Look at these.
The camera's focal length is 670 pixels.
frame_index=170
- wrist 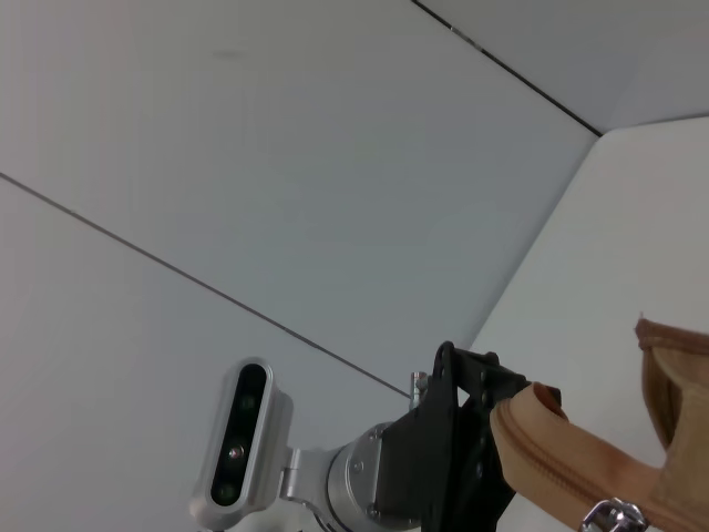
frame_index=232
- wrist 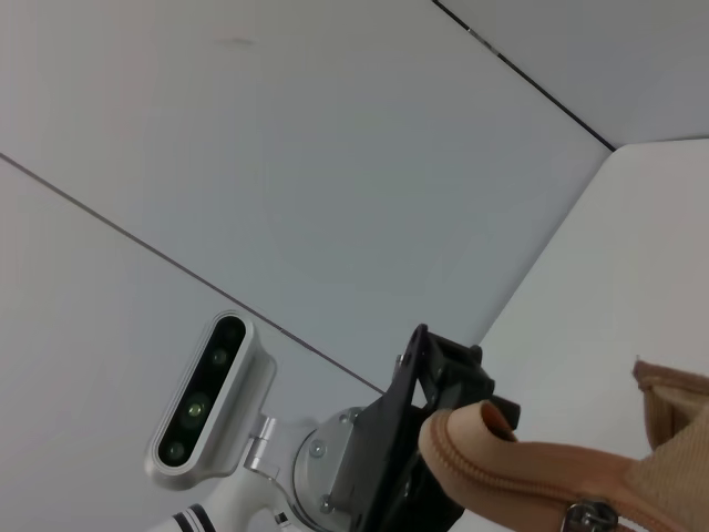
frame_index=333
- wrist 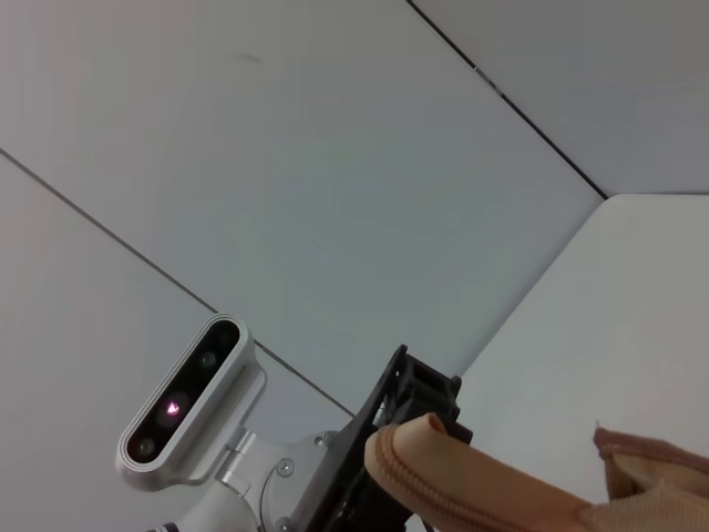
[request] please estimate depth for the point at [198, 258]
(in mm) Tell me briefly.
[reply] 720 millimetres.
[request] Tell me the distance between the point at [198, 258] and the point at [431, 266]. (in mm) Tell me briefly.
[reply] Around 265 millimetres.
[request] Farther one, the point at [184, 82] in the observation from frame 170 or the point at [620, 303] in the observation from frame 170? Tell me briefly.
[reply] Probably the point at [184, 82] in the observation from frame 170.
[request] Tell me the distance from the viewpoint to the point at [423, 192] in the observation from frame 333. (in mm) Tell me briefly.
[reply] 772 millimetres, roughly.
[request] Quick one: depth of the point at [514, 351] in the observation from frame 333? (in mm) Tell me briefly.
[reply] 746 millimetres, roughly.
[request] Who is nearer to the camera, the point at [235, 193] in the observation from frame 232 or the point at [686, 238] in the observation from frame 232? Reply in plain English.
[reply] Should be the point at [686, 238] in the observation from frame 232.
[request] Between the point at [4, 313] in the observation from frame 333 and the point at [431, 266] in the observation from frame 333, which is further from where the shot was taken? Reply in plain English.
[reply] Looks like the point at [431, 266] in the observation from frame 333.
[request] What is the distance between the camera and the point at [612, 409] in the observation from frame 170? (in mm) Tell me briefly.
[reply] Approximately 557 millimetres.
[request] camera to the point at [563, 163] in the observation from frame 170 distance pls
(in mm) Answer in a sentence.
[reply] I'd estimate 826 millimetres.
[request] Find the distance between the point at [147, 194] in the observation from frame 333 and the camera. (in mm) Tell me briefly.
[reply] Around 698 millimetres.
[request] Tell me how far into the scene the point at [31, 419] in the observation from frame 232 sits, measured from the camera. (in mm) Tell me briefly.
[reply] Depth: 715 millimetres.
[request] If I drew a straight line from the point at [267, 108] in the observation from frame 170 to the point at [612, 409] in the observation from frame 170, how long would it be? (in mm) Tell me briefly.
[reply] Approximately 464 millimetres.
